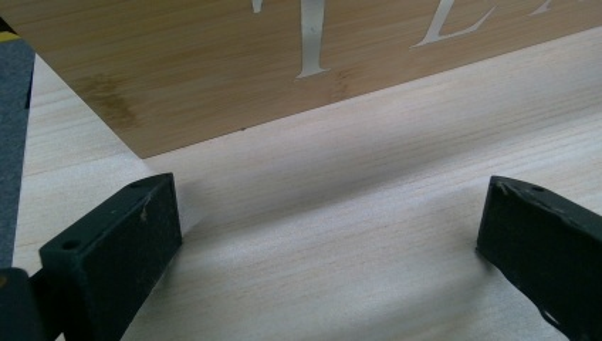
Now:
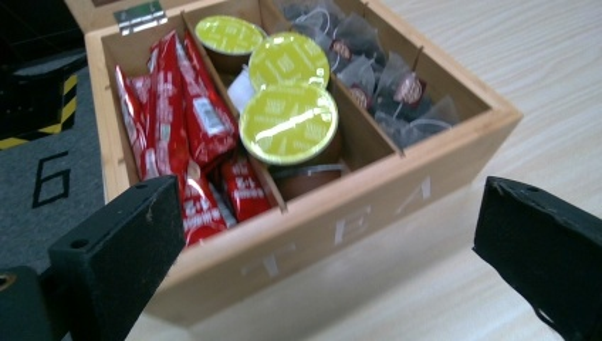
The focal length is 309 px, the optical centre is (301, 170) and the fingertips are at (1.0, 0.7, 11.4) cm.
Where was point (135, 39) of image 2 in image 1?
out of view
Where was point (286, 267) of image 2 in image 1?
[332, 66]
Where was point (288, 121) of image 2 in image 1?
out of view
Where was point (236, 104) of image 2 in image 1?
out of view
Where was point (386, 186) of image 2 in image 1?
out of view
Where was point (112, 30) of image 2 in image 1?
out of view
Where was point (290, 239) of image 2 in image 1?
out of view
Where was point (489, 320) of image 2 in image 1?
out of view
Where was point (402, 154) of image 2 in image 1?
out of view
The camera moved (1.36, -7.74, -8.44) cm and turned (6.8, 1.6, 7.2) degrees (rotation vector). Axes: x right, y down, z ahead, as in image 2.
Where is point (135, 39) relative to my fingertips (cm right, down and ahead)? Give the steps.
Match in image 1: out of view, so can't triangulate
Estimated depth: about 26.1 cm
Right of the camera: about -14.1 cm
Down from the camera: about -11.2 cm
Offset = (right, down, depth) - fingertips = (-14.1, -11.2, 26.1) - (1.0, 0.7, 11.4) = (-15.1, -11.9, 14.7) cm
Between the fingers? no
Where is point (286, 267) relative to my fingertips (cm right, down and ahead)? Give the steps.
Match in image 1: (332, 66)
Lens distortion: small
Corrected for the turn = (332, 66) rotated by (-6.8, -1.6, -7.2) degrees = (312, 103)
Shift in y = 103 - 267 = -164 px
Pixels from centre = 103 - 170 = -67 px
Depth = (focal length * move down - pixels from centre * move ahead) / shift = (309 * (-7.74) - (-67) * (-8.44)) / (-164) = (-2391.66 - 565.48) / (-164) = -2957.14 / (-164) = 18.0 cm
Right of the camera = (x - centre x) * depth / focal length = (286 - 301) * 18.0 / 309 = -0.9 cm
Down from the camera = (y - centre y) * depth / focal length = (267 - 170) * 18.0 / 309 = 5.7 cm
Offset = (right, down, depth) - fingertips = (-0.9, 5.7, 18.0) - (1.0, 0.7, 11.4) = (-1.9, 5.0, 6.6) cm
Between the fingers? no
